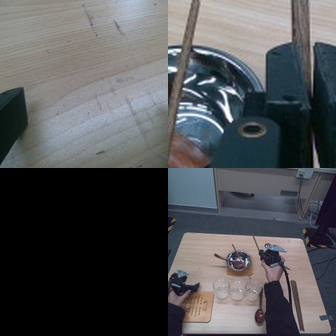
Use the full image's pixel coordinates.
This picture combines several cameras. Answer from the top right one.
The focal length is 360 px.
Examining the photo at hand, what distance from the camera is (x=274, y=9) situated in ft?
1.228

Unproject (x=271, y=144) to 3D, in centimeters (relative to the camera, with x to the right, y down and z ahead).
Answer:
(0.4, 1.1, 6.8)

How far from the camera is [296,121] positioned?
7.9 cm

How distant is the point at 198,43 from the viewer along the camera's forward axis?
35.1 cm

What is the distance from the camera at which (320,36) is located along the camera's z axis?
1.117ft

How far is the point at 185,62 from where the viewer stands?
0.254 metres

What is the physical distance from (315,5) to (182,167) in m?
0.224

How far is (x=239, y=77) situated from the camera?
10.00 inches

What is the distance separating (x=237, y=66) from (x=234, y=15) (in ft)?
0.433

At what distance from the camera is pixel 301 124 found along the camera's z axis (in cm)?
7.9

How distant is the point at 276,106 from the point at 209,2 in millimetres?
334

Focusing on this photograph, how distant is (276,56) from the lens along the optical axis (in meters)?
0.098

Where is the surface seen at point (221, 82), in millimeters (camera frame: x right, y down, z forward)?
(-22, -2, 265)

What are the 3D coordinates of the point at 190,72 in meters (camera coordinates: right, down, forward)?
(-0.047, -0.009, 0.275)

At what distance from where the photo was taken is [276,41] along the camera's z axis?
1.120 ft

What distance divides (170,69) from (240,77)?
0.060 meters
